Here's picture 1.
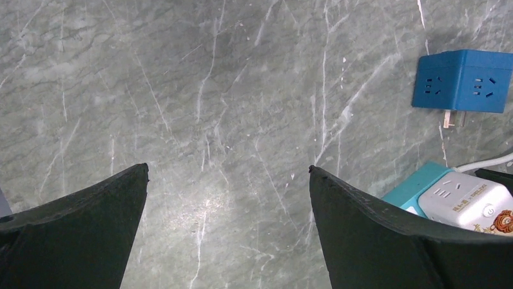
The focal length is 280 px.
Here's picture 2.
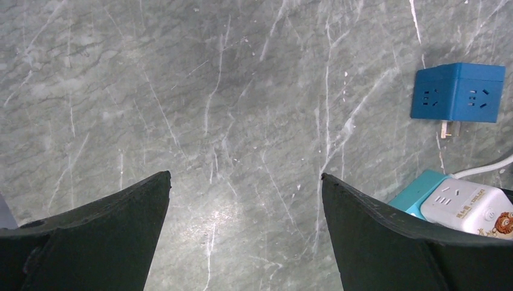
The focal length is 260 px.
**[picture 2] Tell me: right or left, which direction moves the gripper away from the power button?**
Left.

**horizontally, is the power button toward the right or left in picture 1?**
Right.

